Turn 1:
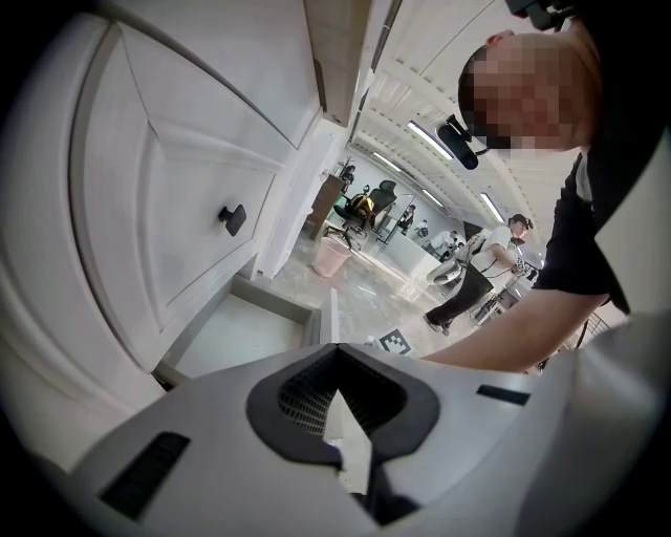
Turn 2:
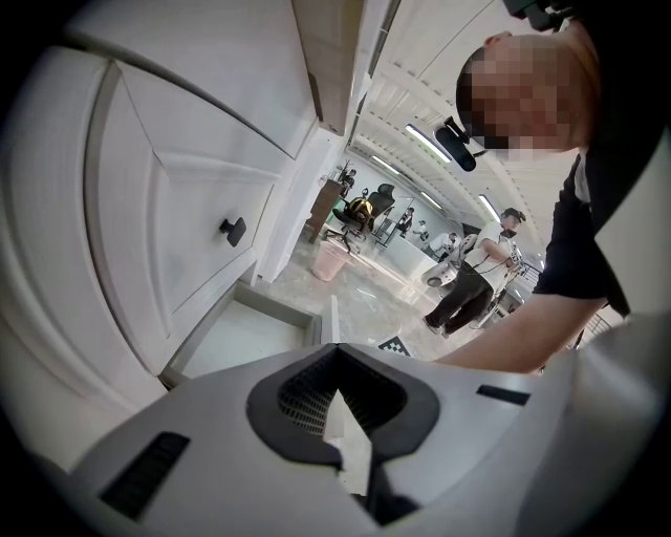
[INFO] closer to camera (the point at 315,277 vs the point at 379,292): point at 315,277
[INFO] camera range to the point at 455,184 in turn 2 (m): 3.8
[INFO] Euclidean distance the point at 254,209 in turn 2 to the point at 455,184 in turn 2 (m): 5.7
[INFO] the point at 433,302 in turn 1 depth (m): 2.6
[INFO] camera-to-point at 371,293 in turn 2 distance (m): 1.6
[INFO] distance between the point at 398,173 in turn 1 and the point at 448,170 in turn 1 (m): 2.1
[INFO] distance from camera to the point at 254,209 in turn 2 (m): 0.2
